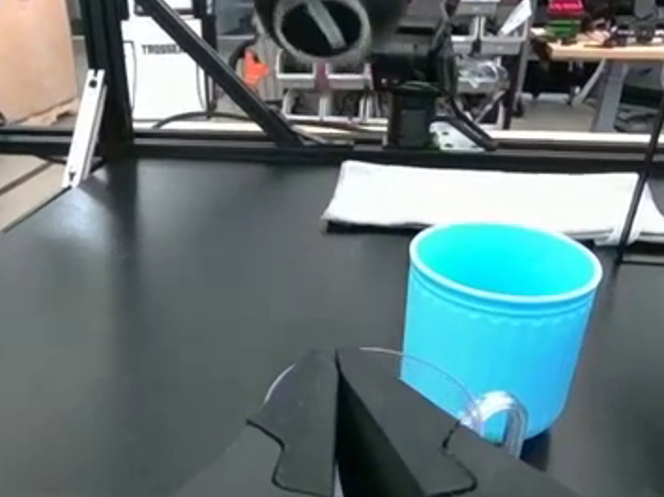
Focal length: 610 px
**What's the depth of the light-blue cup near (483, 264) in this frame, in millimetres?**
327mm.

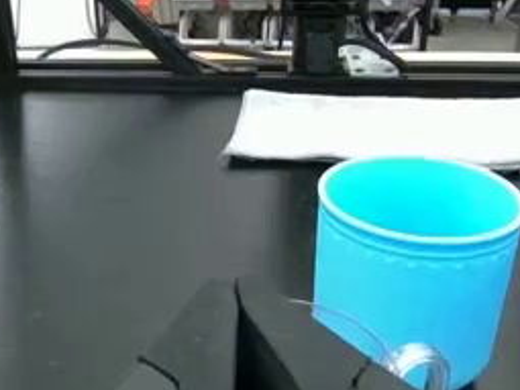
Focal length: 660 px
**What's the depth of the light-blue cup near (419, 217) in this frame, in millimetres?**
328mm.

